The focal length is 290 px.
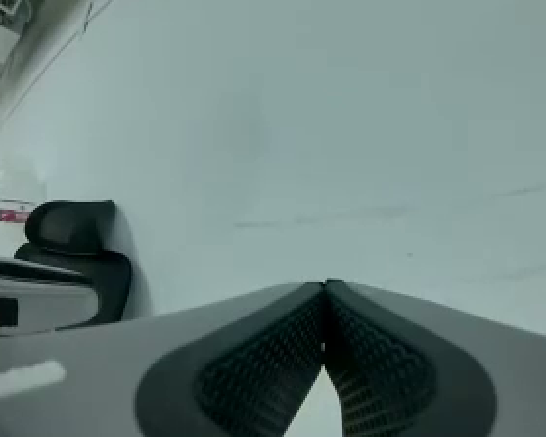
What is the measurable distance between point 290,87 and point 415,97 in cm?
23.7

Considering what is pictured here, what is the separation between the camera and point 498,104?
0.315 m

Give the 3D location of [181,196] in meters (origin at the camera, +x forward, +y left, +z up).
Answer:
(0.678, 0.209, 0.044)

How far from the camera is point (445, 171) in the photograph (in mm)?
366

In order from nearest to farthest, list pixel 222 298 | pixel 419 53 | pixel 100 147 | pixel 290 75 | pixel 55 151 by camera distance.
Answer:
pixel 419 53 < pixel 290 75 < pixel 222 298 < pixel 100 147 < pixel 55 151

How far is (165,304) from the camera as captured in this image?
0.701 meters

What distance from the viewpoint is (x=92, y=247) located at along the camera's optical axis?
75.7cm

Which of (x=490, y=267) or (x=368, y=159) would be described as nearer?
(x=490, y=267)

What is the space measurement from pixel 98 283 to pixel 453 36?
0.938 m

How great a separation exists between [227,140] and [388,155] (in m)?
0.336

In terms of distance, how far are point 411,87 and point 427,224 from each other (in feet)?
0.694

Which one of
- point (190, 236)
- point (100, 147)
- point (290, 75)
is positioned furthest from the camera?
point (100, 147)

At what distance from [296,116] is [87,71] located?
3.801 feet

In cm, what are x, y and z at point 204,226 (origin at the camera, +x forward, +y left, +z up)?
(63.1, 14.2, -1.8)

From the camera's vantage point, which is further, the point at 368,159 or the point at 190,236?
the point at 190,236

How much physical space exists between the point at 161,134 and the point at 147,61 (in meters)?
0.292

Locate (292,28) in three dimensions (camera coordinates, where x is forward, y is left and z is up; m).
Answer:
(0.517, -0.029, 0.380)

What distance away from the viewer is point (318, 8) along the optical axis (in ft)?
1.587

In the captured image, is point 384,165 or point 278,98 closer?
point 384,165

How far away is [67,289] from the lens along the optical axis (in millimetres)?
207

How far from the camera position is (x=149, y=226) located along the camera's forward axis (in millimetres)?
743

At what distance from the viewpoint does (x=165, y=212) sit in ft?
2.326

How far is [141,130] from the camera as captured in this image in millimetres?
795
